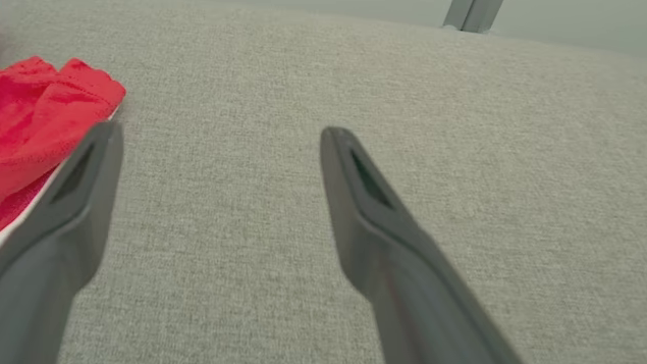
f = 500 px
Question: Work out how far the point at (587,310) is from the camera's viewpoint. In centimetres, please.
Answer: 24.4

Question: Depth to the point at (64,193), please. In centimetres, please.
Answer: 7.6

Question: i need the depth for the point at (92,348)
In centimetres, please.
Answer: 17.6

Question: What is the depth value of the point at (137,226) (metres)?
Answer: 0.214

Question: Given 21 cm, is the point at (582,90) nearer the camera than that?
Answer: nope

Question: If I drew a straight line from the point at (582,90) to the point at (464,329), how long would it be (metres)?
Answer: 0.378

